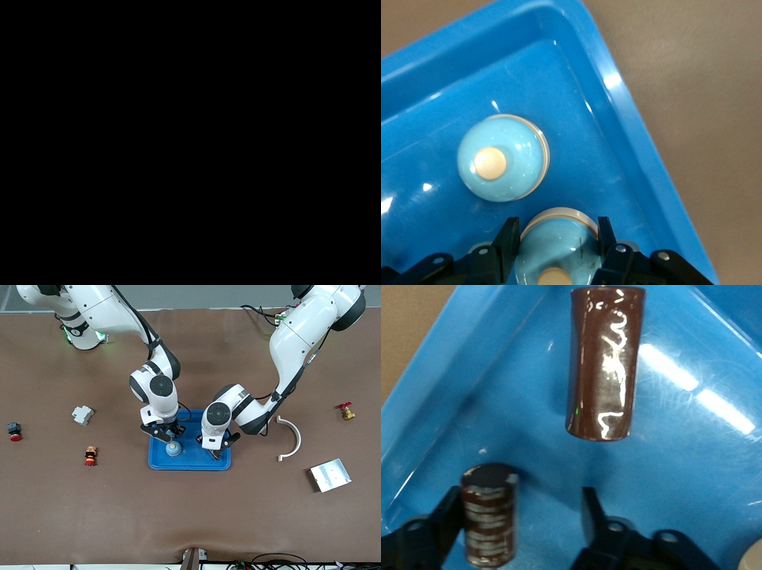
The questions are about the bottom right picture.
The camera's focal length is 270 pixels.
Q1. whats the distance to the small electrolytic capacitor located at <489, 514> from the gripper fingers
Answer in centimetres.
A1. 3.7 cm

